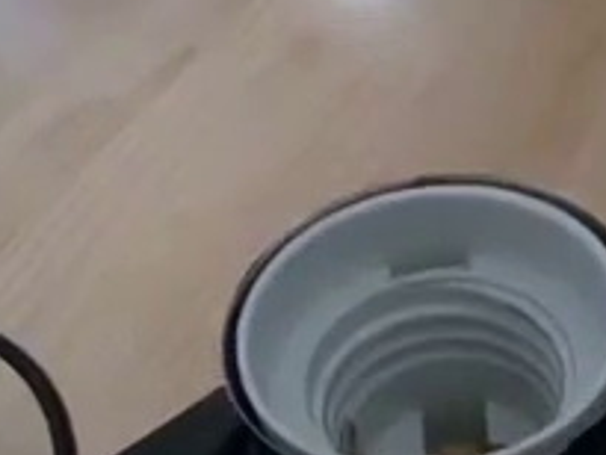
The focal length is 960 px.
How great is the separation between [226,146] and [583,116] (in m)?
0.098

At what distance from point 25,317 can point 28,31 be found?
158 mm

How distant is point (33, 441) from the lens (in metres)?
0.206

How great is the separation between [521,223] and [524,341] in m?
0.013

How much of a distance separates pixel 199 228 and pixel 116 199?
32 millimetres

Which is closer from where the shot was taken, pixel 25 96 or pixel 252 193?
pixel 252 193

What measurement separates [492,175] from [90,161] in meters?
0.118

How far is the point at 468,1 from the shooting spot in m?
0.301

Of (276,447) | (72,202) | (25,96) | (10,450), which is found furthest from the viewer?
(25,96)

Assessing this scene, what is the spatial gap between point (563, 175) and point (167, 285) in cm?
9.9

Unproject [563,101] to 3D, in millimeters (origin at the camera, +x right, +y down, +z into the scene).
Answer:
(69, -33, 249)

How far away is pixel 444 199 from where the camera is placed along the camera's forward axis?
0.102 metres

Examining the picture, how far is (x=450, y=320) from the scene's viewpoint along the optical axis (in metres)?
0.104

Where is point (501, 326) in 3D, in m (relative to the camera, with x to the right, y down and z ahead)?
(0.022, 0.011, 0.102)

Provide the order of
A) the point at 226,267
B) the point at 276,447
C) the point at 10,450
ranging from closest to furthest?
the point at 276,447 < the point at 10,450 < the point at 226,267

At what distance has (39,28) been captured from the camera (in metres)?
0.359

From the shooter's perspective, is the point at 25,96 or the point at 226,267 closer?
the point at 226,267

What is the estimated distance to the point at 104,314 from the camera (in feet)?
0.756

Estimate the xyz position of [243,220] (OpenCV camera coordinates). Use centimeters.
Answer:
(-1.4, -0.2, 24.5)

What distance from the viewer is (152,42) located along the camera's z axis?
0.330 metres

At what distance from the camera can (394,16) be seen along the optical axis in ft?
0.997

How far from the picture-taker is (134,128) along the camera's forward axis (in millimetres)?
292

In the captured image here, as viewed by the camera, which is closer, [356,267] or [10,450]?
[356,267]
